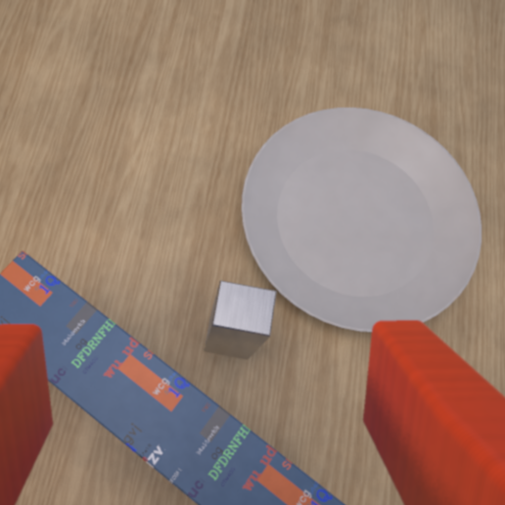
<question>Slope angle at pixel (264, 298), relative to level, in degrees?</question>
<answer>0</answer>
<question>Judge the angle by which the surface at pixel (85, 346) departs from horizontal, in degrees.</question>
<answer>0</answer>
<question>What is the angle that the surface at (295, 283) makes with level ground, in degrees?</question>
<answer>28</answer>
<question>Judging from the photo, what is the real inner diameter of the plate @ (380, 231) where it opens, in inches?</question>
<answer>6.6</answer>
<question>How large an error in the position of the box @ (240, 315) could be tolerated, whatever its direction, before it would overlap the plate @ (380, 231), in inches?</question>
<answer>0.9</answer>
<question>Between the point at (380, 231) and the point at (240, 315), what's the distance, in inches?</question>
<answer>6.5</answer>
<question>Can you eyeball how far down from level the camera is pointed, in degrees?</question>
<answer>69</answer>
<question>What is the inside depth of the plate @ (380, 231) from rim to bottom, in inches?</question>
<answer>0.6</answer>
